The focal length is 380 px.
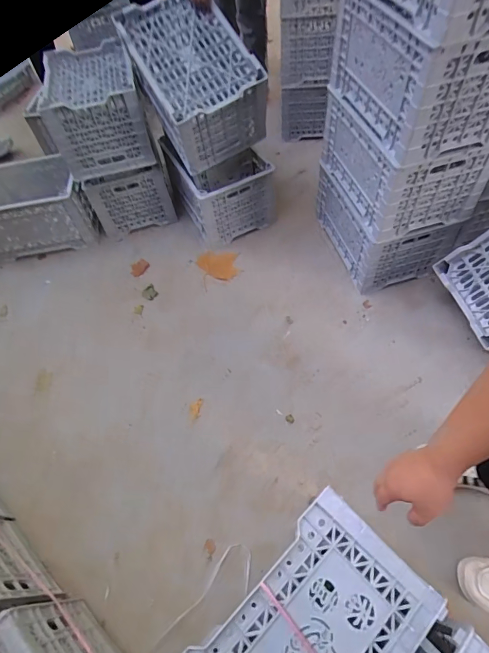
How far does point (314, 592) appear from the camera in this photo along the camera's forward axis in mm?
609

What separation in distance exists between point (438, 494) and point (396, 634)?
11.67 inches

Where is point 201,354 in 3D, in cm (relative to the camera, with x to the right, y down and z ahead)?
(-13.2, 8.7, 116.3)

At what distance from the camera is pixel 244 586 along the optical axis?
83.2cm

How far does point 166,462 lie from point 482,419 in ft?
2.62

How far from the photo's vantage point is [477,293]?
3.268 feet

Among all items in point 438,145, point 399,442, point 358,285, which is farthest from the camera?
point 358,285

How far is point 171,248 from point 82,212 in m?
0.35

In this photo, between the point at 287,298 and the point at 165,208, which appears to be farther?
the point at 165,208

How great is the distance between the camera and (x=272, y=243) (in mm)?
1412

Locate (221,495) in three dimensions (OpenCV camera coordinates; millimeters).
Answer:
(-56, 417, 942)

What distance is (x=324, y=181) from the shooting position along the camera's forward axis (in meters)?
1.28

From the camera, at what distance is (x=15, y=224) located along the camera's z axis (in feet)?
4.41

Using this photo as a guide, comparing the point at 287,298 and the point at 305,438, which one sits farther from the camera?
the point at 287,298

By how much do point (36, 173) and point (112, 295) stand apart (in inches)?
23.87

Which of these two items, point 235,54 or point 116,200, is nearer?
point 235,54

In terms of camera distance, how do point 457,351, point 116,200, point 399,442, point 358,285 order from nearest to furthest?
point 399,442 < point 457,351 < point 358,285 < point 116,200

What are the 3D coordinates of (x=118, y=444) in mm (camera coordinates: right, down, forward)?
(-342, 321, 1034)

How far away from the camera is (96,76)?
1.26 metres

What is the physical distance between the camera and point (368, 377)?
1079mm

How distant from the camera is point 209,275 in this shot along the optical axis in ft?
4.41

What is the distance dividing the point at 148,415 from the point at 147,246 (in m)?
0.67

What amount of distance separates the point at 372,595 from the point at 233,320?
0.81m
